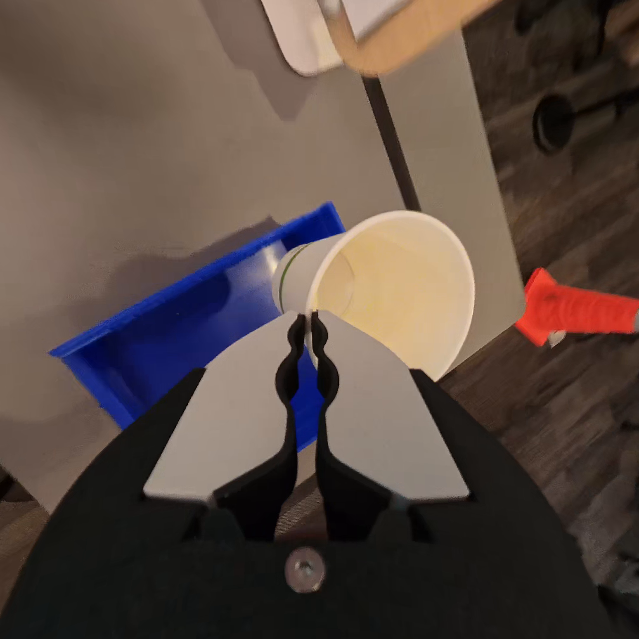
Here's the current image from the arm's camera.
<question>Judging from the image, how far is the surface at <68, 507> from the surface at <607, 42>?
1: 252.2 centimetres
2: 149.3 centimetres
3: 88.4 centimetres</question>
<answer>1</answer>
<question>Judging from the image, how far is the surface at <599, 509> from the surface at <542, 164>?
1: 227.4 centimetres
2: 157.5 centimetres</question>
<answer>1</answer>
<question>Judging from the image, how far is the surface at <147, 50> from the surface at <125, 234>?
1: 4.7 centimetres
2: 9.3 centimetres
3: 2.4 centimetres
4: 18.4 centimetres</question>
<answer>4</answer>
